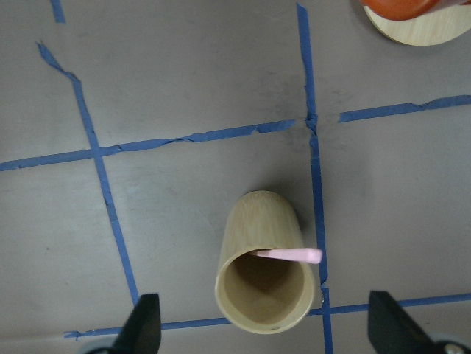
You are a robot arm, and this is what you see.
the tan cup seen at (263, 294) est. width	7.9 centimeters
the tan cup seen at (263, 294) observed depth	32.8 centimeters
